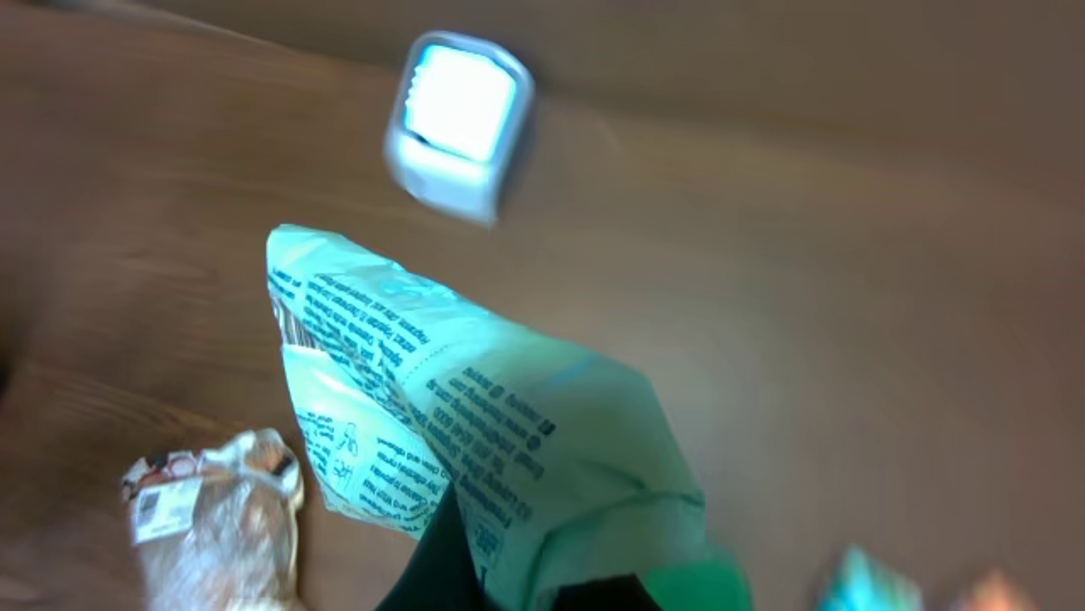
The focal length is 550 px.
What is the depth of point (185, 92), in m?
0.577
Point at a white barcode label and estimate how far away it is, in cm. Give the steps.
Position in the image: (163, 501)
Edge pixels: (132, 518), (194, 504)
Apparent size = √((194 − 132)² + (518 − 504)²) = 64 px
Actual size ≈ 4.8 cm
Distance from the camera = focal length × actual size / apparent size = 550 × 4.8 / 64 = 41.2 cm
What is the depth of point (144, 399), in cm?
47.2
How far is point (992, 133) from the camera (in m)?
0.424
